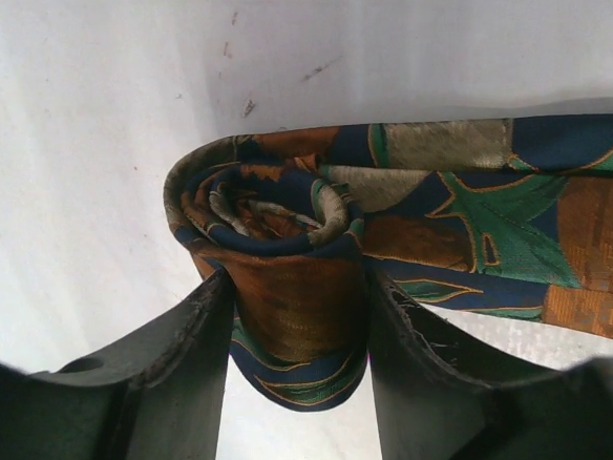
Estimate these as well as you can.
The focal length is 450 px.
the tight roll at (270,224) z distance from camera (cm): 15.2
distance camera to point (56,272) (cm): 29.0
Euclidean distance the tight roll at (270,224) to point (56,272) (cm): 20.6
point (91,162) distance from point (448,398) (cm): 21.4
depth offset point (395,12) relative to point (448,398) (cm): 6.9
